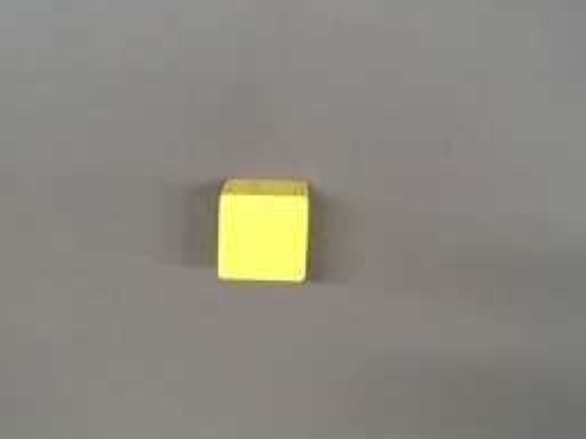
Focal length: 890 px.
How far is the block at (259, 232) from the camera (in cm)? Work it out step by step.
Actual size ≈ 5.2 cm
Edge pixels: (217, 232), (311, 232)
Apparent size = 311 − 217 = 94 px
Depth = focal length × actual size ÷ apparent size = 890 × 5.2 ÷ 94 = 49.2 cm
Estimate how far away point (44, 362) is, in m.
0.568
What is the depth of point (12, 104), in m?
0.536
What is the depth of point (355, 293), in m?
0.547
